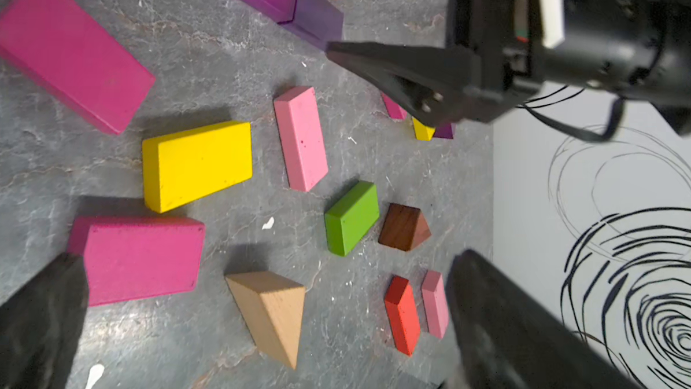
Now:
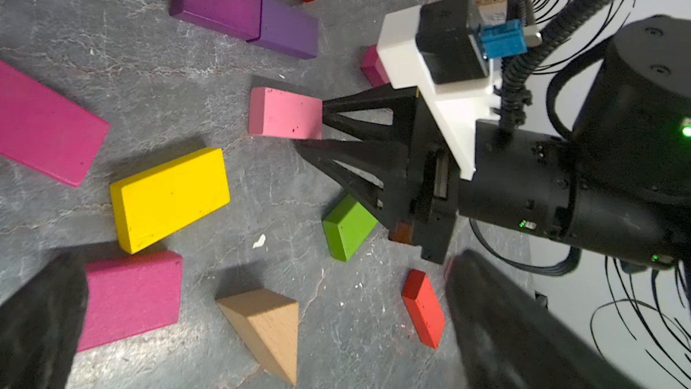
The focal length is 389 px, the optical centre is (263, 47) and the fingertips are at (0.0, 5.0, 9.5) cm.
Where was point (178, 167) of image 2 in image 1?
[210, 133]
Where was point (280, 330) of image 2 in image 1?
[287, 312]
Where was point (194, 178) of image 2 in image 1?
[222, 147]
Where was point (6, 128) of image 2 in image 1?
[59, 60]
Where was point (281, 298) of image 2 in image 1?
[288, 281]
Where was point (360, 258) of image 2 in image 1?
[353, 256]
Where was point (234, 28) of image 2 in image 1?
[271, 5]
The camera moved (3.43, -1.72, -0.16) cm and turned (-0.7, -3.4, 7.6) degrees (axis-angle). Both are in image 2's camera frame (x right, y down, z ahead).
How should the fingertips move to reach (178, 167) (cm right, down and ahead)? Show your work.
Match in image 1: (210, 133)
Lens distortion: small
Without the rotation = (210, 133) rotated by (0.7, 3.4, -7.6) degrees = (245, 132)
Parallax in x = 245 - 178 = 67 px
Pixels from centre = 245 - 263 = -18 px
Depth = (focal length * move right - pixels from centre * move ahead) / parallax = (389 * 3.43 - (-18) * (-0.16)) / 67 = (1334.27 - 2.88) / 67 = 1331.39 / 67 = 19.9 cm
Right of the camera ~ -4.3 cm
Down from the camera ~ 5.7 cm
Offset = (right, down, depth) - fingertips = (-4.3, 5.7, 19.9) - (0.0, 5.0, 9.5) = (-4.3, 0.7, 10.4) cm
Between the fingers? no
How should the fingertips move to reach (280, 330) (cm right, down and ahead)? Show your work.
Match in image 1: (287, 312)
Lens distortion: small
Without the rotation = (287, 312) rotated by (0.7, 3.4, -7.6) degrees = (345, 300)
Parallax in x = 345 - 280 = 65 px
Pixels from centre = 345 - 263 = 82 px
Depth = (focal length * move right - pixels from centre * move ahead) / parallax = (389 * 3.43 - 82 * (-0.16)) / 65 = (1334.27 - (-13.12)) / 65 = 1347.39 / 65 = 20.7 cm
Right of the camera ~ 0.9 cm
Down from the camera ~ 14.1 cm
Offset = (right, down, depth) - fingertips = (0.9, 14.1, 20.7) - (0.0, 5.0, 9.5) = (0.9, 9.1, 11.2) cm
Between the fingers? no
